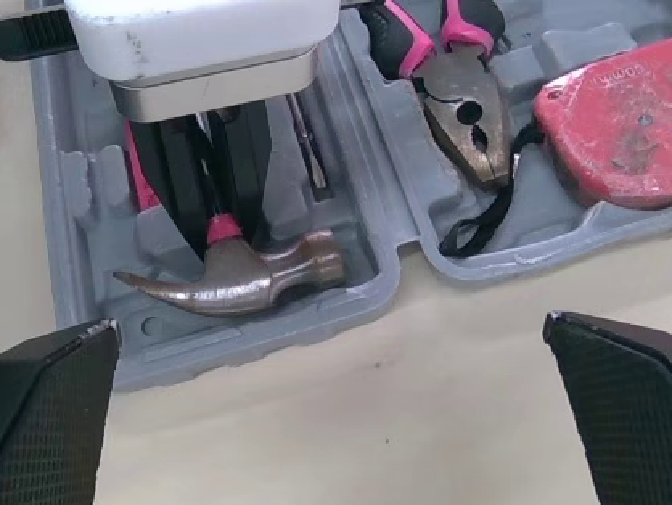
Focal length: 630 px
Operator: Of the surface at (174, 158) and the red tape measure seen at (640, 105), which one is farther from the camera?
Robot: the red tape measure seen at (640, 105)
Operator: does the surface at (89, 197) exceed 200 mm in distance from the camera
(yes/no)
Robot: yes
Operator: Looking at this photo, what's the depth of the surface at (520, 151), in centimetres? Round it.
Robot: 23 cm
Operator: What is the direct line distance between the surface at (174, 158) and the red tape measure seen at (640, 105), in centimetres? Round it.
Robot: 15 cm
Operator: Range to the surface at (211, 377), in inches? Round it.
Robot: 9 in
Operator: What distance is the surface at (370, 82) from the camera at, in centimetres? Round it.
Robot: 24 cm
